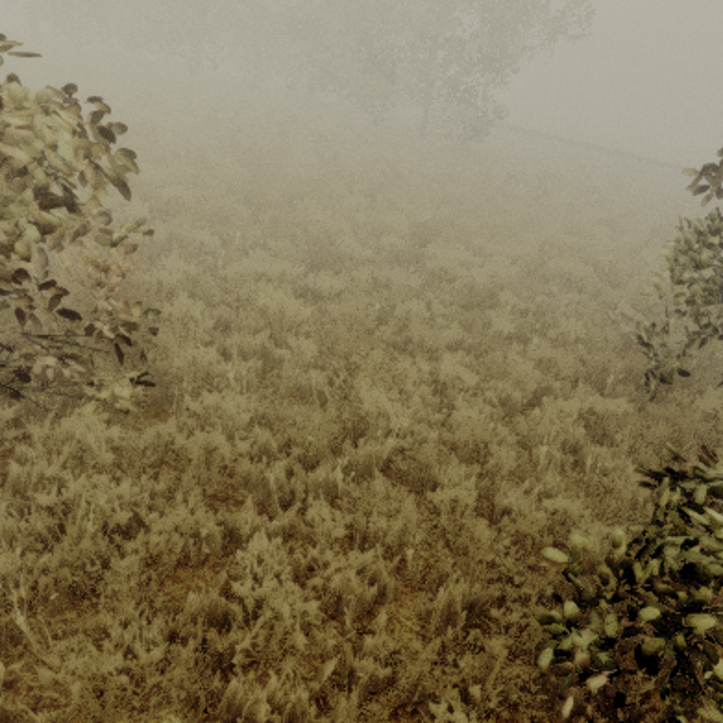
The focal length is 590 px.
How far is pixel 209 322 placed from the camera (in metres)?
6.92

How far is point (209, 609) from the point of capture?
3881 mm

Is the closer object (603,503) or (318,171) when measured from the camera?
(603,503)

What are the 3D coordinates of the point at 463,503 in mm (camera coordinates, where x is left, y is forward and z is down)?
(-881, 4947, 1219)

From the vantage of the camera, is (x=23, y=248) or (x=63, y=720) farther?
(x=23, y=248)

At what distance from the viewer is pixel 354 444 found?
5.84 metres

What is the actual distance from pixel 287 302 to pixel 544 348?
3347 mm

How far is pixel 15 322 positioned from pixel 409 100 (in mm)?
20023

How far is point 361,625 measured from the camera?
4.13 m

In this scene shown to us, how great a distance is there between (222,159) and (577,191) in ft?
37.4

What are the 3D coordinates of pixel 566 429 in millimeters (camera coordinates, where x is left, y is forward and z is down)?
(-2266, 6317, 759)

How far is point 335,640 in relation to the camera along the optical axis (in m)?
4.01

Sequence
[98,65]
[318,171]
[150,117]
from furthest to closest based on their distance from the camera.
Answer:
[98,65] > [150,117] > [318,171]

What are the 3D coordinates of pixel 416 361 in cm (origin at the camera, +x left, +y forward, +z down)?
(-69, 708, 1)

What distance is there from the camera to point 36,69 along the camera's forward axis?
69.7 ft

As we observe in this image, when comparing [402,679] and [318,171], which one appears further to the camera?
[318,171]

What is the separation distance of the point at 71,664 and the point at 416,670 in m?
1.86

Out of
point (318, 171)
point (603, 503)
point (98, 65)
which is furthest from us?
point (98, 65)

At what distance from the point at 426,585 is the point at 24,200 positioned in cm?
389

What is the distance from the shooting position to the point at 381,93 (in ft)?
73.4

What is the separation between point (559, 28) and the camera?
23708 millimetres

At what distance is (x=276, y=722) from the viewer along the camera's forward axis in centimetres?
319

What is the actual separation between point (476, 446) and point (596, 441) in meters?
1.65
